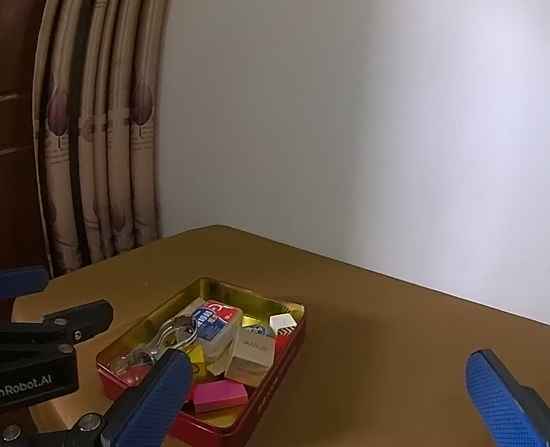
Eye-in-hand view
[request] Could you estimate how far the spot at <119, 217> is from the camera? (in inches)
[reply] approximately 41.3 inches
[request] The spot at <373, 346> is how far from the spot at <346, 193>? (in inches)
[reply] approximately 13.1 inches
[request] Find the depth of the spot at <373, 346>. (in inches)
[reply] approximately 17.6 inches
